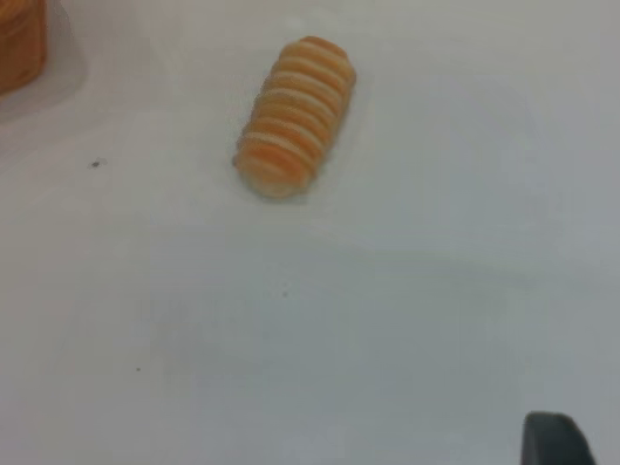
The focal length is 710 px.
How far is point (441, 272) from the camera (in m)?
0.503
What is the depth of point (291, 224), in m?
0.515
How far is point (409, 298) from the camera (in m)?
0.490
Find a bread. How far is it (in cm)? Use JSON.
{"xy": [297, 116], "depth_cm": 51.0}
